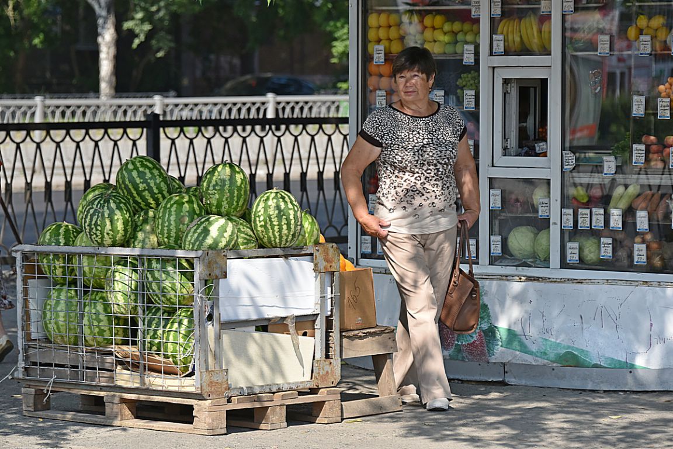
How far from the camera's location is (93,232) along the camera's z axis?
10.7 meters

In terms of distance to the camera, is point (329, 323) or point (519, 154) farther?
point (519, 154)

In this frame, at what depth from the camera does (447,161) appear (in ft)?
36.7

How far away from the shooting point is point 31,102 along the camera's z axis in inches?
1529

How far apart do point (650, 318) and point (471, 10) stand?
2.24m

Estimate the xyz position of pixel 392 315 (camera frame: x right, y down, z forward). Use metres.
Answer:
(0.33, 0.53, 13.34)

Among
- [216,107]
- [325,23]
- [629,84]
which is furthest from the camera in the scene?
[325,23]

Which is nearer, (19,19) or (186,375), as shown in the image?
(186,375)

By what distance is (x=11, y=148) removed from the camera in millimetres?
38687

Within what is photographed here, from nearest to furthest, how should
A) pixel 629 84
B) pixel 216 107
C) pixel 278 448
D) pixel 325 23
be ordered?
pixel 278 448
pixel 629 84
pixel 216 107
pixel 325 23

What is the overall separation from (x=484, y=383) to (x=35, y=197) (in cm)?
2514

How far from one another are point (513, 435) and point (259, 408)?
117 cm

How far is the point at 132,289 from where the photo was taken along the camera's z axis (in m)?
10.5

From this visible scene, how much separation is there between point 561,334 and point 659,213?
93cm

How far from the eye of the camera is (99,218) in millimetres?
10633

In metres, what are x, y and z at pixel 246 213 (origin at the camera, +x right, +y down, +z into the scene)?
(-0.44, -0.06, 11.13)

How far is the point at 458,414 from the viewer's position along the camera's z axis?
11242 millimetres

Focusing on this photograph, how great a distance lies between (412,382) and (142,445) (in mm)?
2293

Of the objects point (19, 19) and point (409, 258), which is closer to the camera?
point (409, 258)

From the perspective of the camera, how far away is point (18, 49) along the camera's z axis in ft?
251

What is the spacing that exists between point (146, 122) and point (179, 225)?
9.81 meters

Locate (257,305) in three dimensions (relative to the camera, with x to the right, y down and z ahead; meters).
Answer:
(-0.36, 0.37, 10.33)

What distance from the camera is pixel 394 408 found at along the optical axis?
11305 mm
